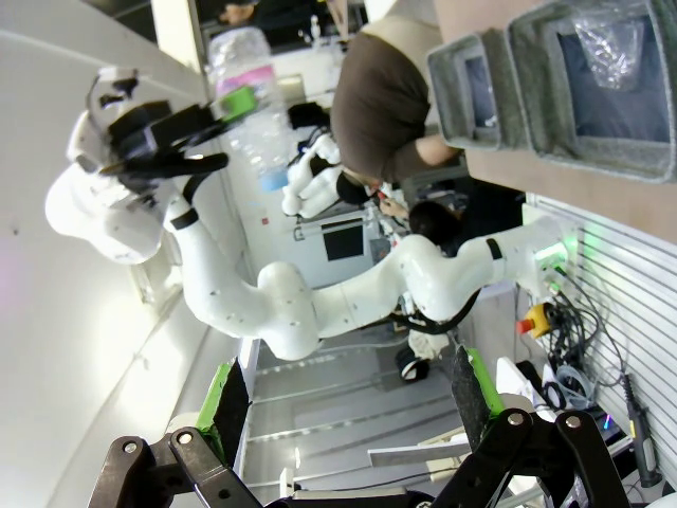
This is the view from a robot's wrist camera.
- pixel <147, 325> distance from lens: 2.6 m
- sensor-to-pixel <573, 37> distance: 0.4 m
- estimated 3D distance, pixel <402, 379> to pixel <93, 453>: 3.5 m
